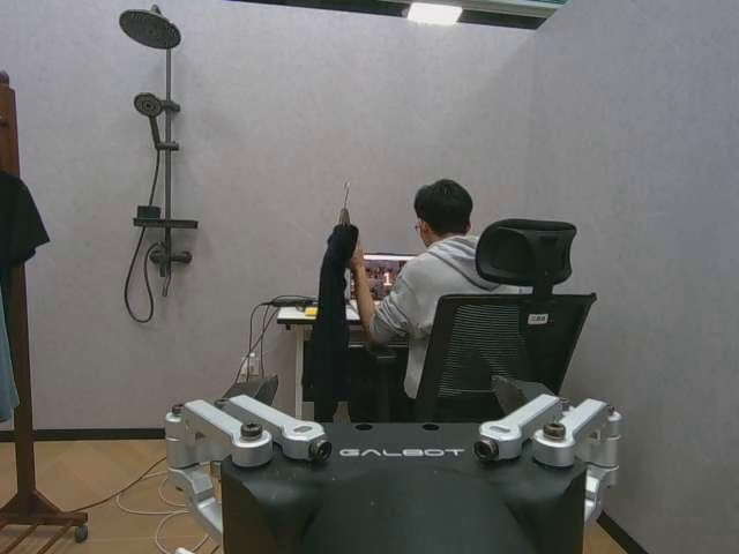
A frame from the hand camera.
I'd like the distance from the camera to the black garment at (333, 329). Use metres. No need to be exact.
1.3 m.
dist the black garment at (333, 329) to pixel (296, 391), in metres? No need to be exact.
0.9 m.
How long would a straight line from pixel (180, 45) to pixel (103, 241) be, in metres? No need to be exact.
1.0 m.
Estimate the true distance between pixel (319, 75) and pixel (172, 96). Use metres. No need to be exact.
0.7 m.
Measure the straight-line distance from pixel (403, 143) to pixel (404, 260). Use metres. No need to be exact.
0.6 m.
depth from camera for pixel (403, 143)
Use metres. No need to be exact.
2.3 m.
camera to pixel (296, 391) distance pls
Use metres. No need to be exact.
2.1 m.
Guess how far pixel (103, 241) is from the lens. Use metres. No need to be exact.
2.2 m.
